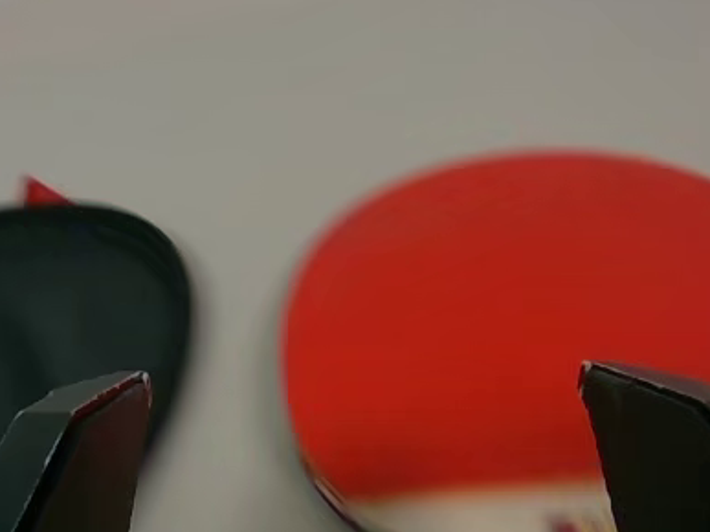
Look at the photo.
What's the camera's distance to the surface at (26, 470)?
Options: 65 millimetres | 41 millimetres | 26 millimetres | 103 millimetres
65 millimetres
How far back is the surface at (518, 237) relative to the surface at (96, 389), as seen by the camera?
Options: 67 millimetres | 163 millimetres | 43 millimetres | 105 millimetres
163 millimetres
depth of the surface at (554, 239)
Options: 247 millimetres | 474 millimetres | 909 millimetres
247 millimetres
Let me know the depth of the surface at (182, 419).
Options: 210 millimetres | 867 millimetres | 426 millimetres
210 millimetres
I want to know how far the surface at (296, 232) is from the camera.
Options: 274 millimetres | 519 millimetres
274 millimetres
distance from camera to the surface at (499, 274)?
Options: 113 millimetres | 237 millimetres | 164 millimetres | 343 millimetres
237 millimetres
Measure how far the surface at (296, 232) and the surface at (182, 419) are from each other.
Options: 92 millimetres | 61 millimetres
92 millimetres
